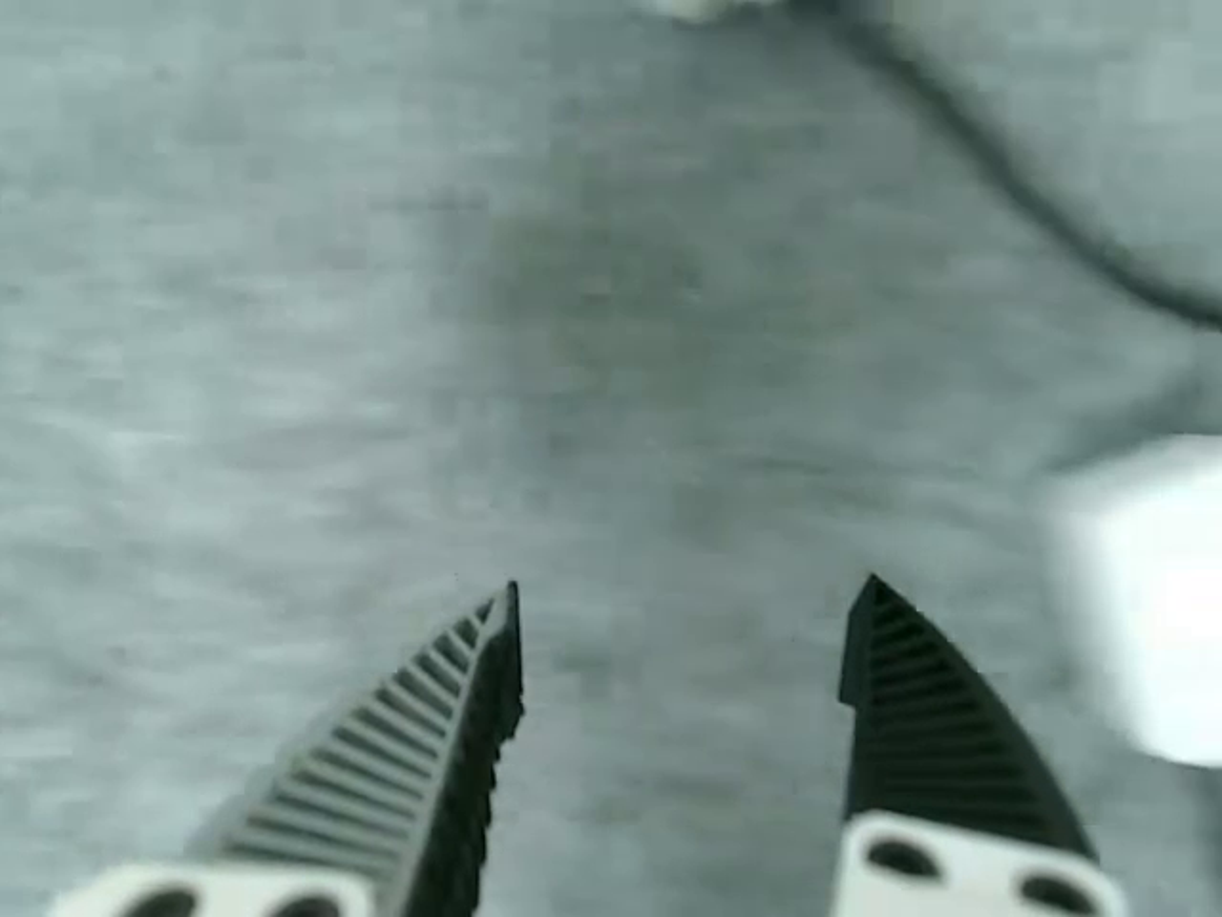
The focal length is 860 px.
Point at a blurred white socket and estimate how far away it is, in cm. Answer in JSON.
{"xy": [1148, 593], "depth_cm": 14.9}
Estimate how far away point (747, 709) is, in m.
0.16
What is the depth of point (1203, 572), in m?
0.15
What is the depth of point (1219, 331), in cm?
15.1
